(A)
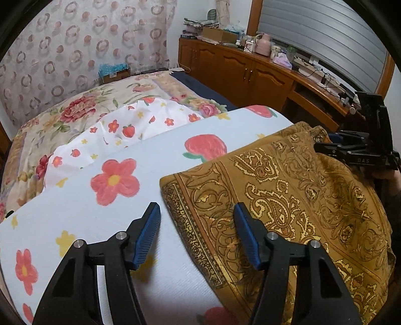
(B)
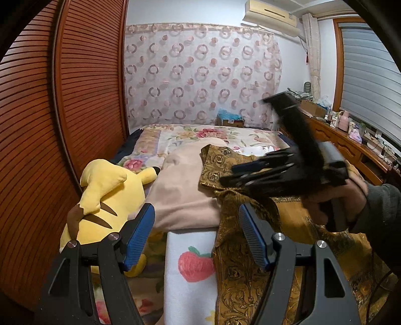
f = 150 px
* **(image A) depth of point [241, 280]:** 8.5 centimetres
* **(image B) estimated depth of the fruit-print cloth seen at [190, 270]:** 16.1 centimetres
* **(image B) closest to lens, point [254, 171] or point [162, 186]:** Point [254, 171]
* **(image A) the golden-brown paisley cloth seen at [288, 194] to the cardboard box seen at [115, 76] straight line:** 167.6 centimetres
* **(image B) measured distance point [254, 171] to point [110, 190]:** 37.5 centimetres
